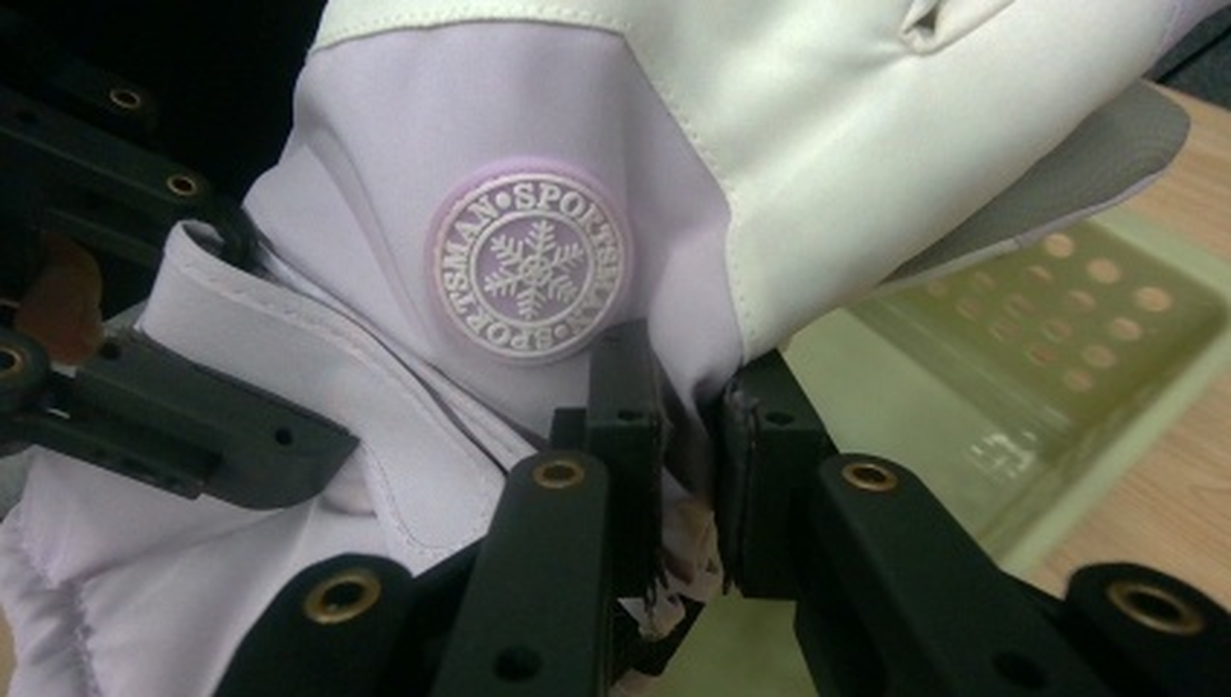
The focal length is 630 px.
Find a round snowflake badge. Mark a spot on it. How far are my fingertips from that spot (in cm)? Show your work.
Where the fingertips would meet: pixel (664, 384), depth ≈ 11.2 cm
Round snowflake badge: pixel (532, 271), depth ≈ 8.7 cm
Ahead = object depth - fingertip depth = 8.7 - 11.2 = -2.5 cm
Right of the fingertips ≈ -2.0 cm
Down from the fingertips ≈ -1.7 cm
Total distance = √(ahead² + right² + down²) = √((-2.5)² + (-2.0)² + (-1.7)²) = 3.6 cm
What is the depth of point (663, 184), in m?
0.087
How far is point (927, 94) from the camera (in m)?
0.078
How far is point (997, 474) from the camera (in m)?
0.234
